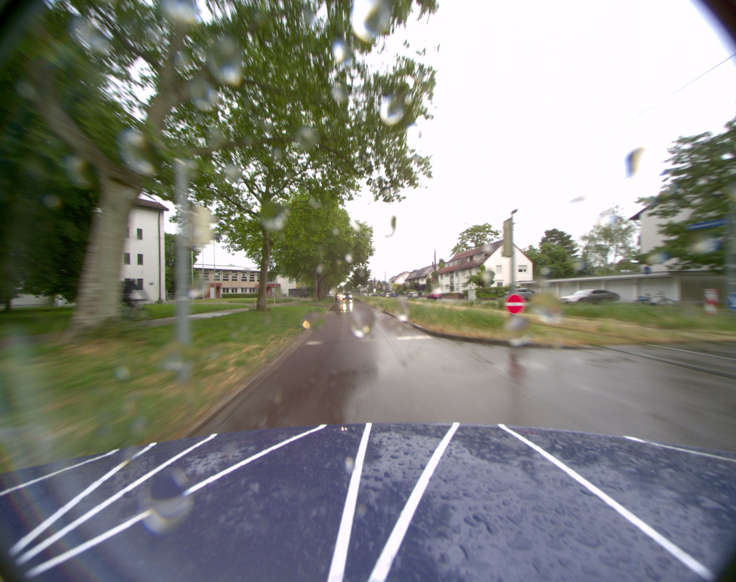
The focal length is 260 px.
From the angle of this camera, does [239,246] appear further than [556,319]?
Yes

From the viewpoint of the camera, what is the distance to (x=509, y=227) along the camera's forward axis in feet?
25.3

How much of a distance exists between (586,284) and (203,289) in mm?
71263

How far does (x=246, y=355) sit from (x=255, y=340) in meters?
2.22

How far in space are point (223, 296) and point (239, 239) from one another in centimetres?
5000

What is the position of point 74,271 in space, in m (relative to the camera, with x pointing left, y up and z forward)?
(13.11, 0.98, 11.50)

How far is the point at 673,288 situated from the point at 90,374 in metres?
31.8

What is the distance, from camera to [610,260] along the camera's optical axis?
40.9m

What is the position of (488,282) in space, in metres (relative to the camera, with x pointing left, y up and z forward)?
(-18.84, 1.72, 40.77)

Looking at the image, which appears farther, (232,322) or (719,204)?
(719,204)

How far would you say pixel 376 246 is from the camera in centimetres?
4389

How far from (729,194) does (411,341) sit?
22505 mm

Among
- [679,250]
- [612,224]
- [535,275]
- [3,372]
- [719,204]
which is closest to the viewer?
[3,372]

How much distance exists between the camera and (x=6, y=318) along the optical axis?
44.1ft

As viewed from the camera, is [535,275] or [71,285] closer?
[71,285]

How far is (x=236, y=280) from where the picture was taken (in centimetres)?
7401

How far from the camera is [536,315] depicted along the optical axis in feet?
50.8

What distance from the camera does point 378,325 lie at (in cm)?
1241

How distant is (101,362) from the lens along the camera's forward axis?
5.20 m

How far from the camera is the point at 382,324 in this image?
13039 millimetres

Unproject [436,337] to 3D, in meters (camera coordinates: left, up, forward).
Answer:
(-2.19, -1.42, 8.49)

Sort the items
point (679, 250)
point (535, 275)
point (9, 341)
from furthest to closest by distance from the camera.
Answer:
point (535, 275), point (679, 250), point (9, 341)

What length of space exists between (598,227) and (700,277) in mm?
24929
